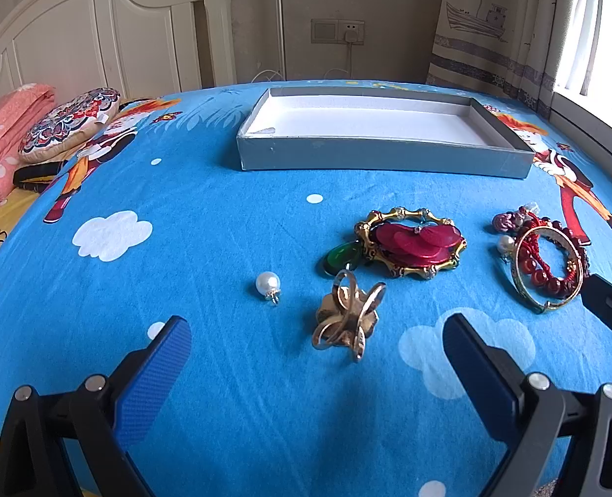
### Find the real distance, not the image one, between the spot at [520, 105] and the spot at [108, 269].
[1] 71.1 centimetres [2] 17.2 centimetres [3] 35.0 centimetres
[1]

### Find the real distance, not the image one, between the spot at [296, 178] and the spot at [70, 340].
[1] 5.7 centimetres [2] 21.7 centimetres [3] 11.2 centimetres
[2]

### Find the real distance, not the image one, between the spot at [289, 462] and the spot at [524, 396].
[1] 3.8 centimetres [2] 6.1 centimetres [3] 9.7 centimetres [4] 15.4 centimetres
[3]

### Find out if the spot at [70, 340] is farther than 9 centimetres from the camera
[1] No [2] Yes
[2]

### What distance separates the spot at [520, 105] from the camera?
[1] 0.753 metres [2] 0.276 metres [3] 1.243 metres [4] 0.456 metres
[4]

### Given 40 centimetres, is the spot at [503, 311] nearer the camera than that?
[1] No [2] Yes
[2]

